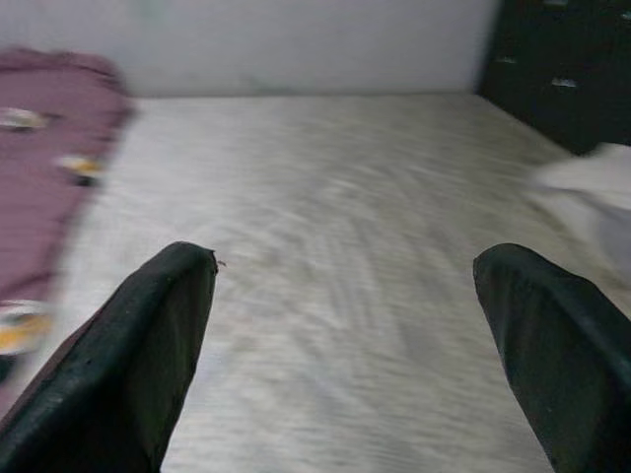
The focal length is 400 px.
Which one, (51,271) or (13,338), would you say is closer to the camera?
(13,338)

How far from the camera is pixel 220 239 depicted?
0.745m

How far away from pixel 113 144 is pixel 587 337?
44.74 inches

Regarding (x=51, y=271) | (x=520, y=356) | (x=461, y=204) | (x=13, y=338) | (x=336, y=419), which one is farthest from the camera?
(x=461, y=204)

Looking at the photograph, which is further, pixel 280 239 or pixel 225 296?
pixel 280 239

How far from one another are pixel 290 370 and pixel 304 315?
9.6cm

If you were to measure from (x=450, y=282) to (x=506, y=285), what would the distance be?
2.042 ft

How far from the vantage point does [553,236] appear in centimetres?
80.9

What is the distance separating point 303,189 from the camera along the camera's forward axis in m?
0.900

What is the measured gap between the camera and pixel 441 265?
715 mm

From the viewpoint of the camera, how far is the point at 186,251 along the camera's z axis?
88 millimetres

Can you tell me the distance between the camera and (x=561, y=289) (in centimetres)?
7.5

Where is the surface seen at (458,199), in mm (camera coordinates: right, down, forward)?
(316, -75, 896)

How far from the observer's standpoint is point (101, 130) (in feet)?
3.371

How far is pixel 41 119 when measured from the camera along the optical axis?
41.21 inches

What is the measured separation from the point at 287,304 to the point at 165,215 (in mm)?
345

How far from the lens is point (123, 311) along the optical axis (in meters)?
0.066

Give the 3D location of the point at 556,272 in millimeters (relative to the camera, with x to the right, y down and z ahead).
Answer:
(48, 8, 81)

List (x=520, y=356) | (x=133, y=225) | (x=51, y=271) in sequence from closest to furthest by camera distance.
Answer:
1. (x=520, y=356)
2. (x=51, y=271)
3. (x=133, y=225)

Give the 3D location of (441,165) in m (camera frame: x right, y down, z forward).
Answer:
(0.316, -0.173, 1.021)

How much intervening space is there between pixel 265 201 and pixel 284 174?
0.402ft

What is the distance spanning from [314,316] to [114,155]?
701mm

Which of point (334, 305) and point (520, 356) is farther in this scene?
point (334, 305)
